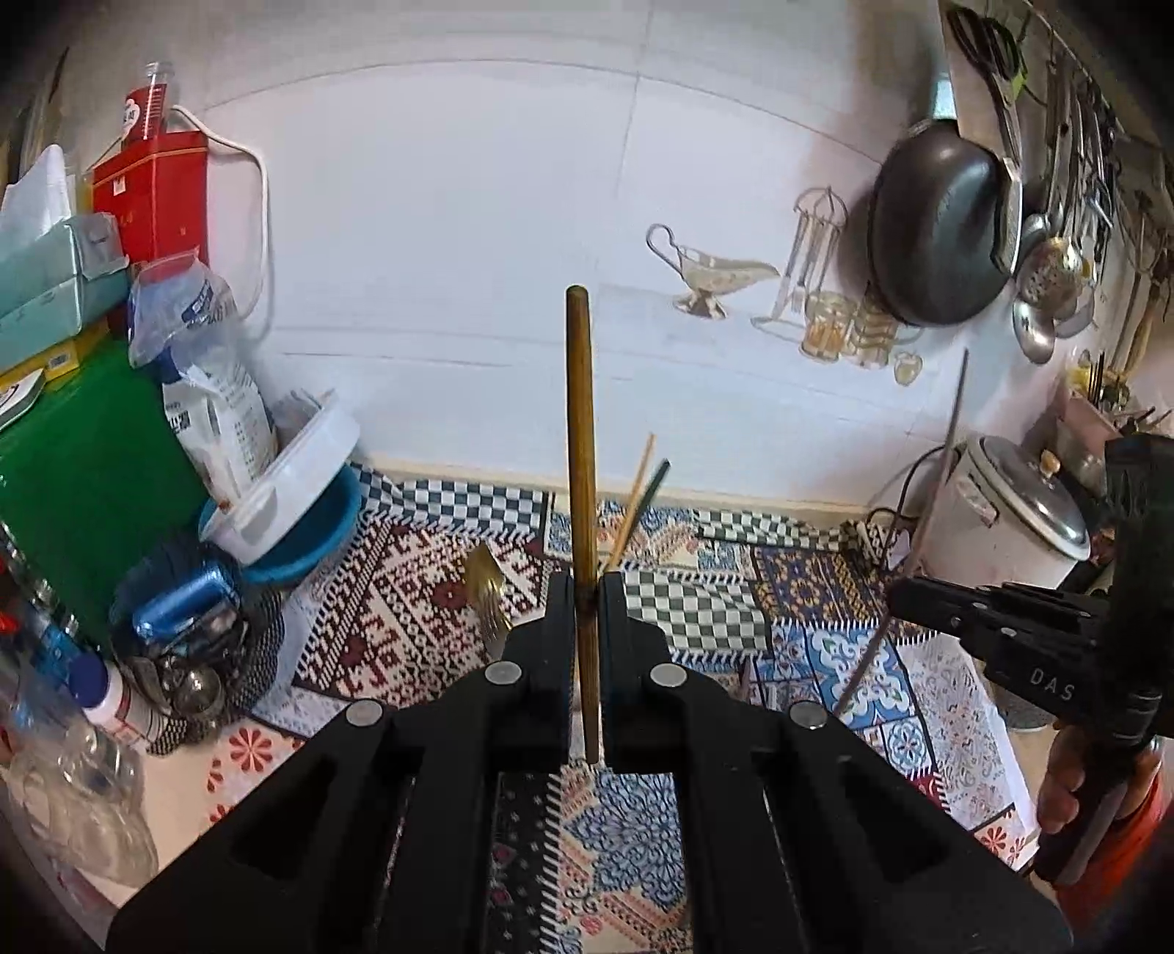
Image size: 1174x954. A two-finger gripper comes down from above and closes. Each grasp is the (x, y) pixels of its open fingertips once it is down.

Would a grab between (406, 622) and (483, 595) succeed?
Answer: No

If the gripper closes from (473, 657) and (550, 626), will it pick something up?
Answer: No

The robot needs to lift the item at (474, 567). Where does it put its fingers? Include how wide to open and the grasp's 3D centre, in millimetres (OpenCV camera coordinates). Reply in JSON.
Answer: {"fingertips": [[448, 594], [520, 594]], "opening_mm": 46, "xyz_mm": [-65, 76, 271]}

